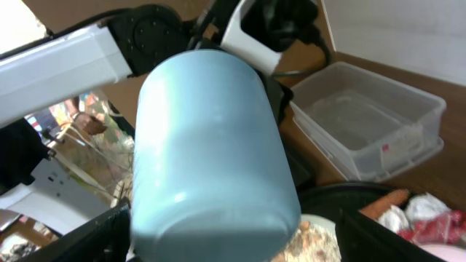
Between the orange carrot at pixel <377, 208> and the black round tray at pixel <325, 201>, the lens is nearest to the orange carrot.
